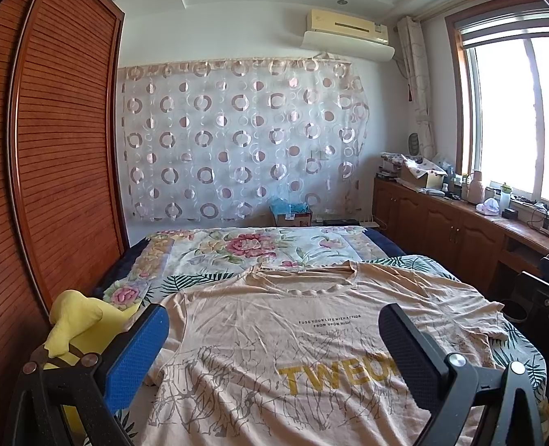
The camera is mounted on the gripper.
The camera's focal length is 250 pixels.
Is the beige T-shirt at pixel (279, 355) nearer to the camera than the floral cover at pixel (255, 248), or the other way round?
Options: the beige T-shirt | the floral cover
=> the beige T-shirt
In this image, is the spot at (263, 167) over 1 metre away from the camera?
Options: No | Yes
=> Yes
If I'm looking through this camera, how far away is the low wooden cabinet at pixel (463, 224)?
Options: 0.65 metres | 0.18 metres | 1.24 metres | 0.34 metres
=> 1.24 metres
Give an estimate of the distance between the low wooden cabinet at pixel (463, 224) and the beige T-shirt at pixel (279, 355).
Options: 0.36 metres | 0.73 metres | 0.18 metres | 1.50 metres
=> 1.50 metres
Compared with the yellow plush toy at pixel (79, 322), is the spot at (420, 136) closer to the camera?
Options: No | Yes
=> No
How far off is the spot at (420, 136) from the spot at (211, 197)?
Options: 4.07 metres | 1.97 metres | 8.38 metres | 0.96 metres
=> 1.97 metres
